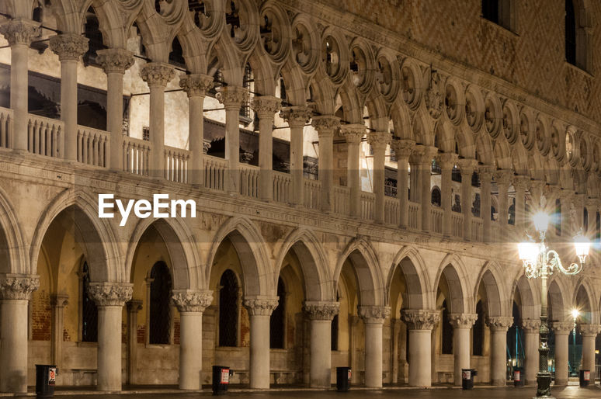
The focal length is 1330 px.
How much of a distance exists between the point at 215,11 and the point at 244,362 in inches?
420

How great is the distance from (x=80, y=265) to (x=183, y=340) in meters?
4.31

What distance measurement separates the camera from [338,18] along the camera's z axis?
32157 millimetres

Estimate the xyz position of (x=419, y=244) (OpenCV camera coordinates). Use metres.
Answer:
(3.18, 1.19, 35.89)

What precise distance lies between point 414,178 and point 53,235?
11.2 meters

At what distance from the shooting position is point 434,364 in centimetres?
4323

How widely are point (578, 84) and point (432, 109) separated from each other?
11.5m

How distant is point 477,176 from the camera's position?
144 ft

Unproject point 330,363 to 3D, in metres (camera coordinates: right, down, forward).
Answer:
(0.78, 4.30, 35.05)

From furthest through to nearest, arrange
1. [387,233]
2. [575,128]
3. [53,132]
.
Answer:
[575,128] > [387,233] > [53,132]

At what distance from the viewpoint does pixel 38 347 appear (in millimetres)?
29231

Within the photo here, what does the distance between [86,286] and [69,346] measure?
1795mm

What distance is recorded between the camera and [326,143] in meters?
31.8

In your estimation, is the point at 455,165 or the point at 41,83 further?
the point at 455,165

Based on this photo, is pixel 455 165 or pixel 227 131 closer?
pixel 227 131

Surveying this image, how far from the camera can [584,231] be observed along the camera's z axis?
4736cm

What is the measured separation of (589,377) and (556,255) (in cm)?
1850

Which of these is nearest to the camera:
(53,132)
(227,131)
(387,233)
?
(53,132)

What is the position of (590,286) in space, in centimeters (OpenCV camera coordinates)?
(991, 299, 4632)

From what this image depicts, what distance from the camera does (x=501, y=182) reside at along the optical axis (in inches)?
1596

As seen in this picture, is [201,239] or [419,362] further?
[419,362]

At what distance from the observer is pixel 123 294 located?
2504 cm

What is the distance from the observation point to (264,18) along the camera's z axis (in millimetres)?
29741
